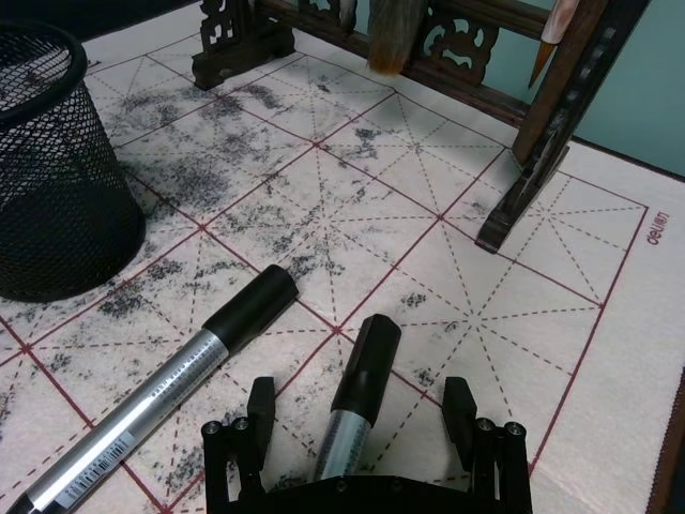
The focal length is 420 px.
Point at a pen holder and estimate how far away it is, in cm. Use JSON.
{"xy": [48, 181], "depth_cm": 17.1}
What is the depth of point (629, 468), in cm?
17.3
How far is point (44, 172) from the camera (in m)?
0.168
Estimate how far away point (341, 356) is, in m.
0.199
